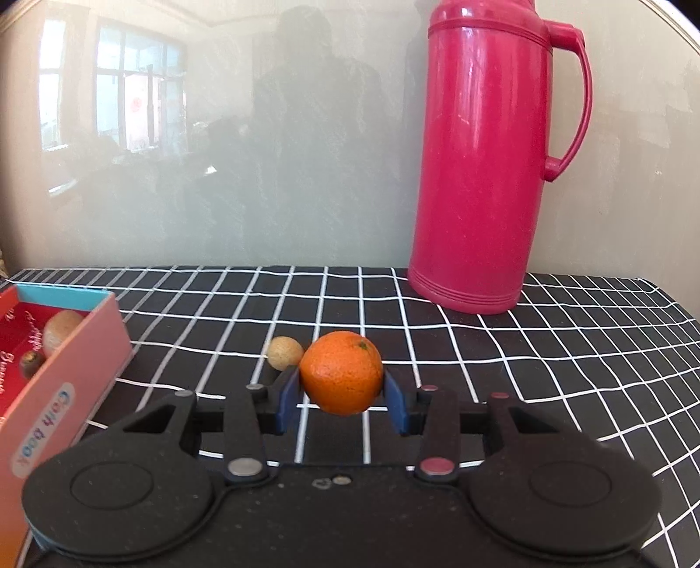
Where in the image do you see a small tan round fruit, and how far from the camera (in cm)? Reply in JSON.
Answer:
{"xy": [284, 353], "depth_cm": 22.1}

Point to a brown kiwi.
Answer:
(60,334)

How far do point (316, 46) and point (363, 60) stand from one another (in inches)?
2.28

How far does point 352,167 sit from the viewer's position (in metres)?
0.369

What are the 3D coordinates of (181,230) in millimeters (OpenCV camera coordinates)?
(-225, -92, 408)

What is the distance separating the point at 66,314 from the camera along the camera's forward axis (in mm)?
194

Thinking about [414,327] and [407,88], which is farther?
[407,88]

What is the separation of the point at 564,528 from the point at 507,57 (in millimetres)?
314

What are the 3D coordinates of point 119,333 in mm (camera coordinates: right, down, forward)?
(-180, 29, 216)

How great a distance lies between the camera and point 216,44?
11.33 inches

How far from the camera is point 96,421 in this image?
0.170 metres

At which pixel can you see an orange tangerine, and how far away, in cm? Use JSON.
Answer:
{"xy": [341, 372], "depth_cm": 12.1}

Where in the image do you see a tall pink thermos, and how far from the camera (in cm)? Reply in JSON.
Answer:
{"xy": [486, 174], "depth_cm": 25.8}

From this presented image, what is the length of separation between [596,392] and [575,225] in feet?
0.962

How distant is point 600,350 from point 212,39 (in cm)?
56.5

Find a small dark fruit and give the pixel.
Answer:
[30,364]

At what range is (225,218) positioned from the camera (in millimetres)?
400

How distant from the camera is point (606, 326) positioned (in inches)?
11.27

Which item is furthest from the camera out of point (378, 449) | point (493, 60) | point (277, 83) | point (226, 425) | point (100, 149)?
point (100, 149)

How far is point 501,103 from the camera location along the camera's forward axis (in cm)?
22.2

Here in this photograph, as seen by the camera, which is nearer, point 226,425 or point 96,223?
point 226,425

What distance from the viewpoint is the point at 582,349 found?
25.3 centimetres
